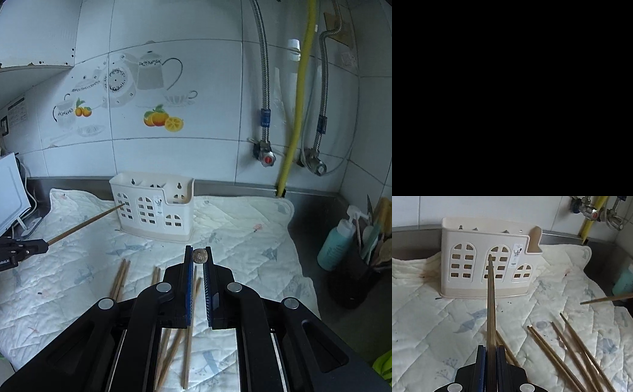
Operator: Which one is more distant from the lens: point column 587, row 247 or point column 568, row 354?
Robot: For point column 587, row 247 versus point column 568, row 354, the deeper object is point column 587, row 247.
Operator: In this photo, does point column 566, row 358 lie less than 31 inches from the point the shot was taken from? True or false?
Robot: true
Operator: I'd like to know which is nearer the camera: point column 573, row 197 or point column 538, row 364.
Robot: Of point column 573, row 197 and point column 538, row 364, the shallower in depth is point column 538, row 364.
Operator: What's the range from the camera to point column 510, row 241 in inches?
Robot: In this image, the depth of point column 510, row 241 is roughly 12.4 inches.
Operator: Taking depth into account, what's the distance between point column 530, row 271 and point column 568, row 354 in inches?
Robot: The Euclidean distance from point column 530, row 271 to point column 568, row 354 measures 7.0 inches.
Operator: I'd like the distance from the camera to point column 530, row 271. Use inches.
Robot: Measured from the camera, point column 530, row 271 is 15.1 inches away.
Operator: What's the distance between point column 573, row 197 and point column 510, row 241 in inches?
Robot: A string stretched from point column 573, row 197 to point column 510, row 241 would measure 10.4 inches.
